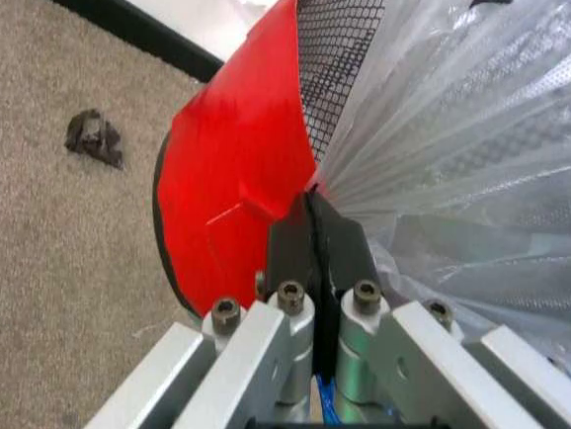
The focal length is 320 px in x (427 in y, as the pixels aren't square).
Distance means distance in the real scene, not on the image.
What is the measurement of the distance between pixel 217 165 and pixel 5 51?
0.359 metres

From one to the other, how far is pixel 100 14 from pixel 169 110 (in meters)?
0.132

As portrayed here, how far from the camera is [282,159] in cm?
16.1

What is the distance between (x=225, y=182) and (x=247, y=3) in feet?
0.933

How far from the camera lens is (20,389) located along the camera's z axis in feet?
0.985

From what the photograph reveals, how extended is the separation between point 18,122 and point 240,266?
343 mm

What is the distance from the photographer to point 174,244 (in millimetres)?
227

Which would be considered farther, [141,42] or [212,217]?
[141,42]

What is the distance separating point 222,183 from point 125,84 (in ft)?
1.203

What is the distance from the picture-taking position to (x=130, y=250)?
1.353 ft

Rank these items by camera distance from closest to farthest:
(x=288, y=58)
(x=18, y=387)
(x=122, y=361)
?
(x=288, y=58) → (x=18, y=387) → (x=122, y=361)

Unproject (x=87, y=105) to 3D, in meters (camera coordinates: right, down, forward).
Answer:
(-0.263, -0.109, 0.420)

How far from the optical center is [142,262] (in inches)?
16.53

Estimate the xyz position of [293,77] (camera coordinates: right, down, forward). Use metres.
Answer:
(0.004, -0.049, 0.152)

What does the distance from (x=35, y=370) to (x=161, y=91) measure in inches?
13.07

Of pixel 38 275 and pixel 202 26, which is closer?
pixel 38 275

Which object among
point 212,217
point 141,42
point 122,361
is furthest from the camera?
point 141,42

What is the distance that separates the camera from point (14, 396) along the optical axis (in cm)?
29.6

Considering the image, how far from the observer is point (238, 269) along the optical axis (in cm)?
19.0

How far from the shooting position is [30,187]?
35.2 cm

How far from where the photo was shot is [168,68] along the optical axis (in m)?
0.528

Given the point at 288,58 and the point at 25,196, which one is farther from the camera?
the point at 25,196

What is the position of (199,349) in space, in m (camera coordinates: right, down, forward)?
(-0.021, 0.024, 0.077)
